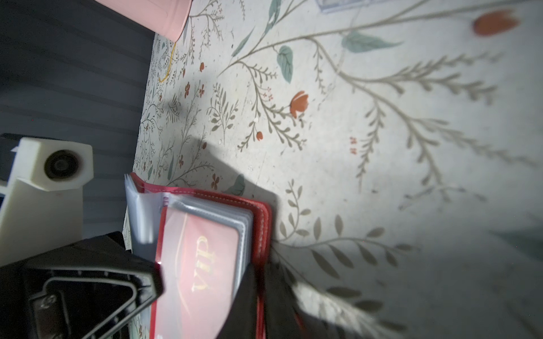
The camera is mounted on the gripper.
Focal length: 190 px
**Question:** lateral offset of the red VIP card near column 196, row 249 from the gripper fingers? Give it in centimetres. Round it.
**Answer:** 4 centimetres left

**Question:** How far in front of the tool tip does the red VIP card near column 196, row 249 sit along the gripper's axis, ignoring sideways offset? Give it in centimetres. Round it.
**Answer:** Around 1 centimetre

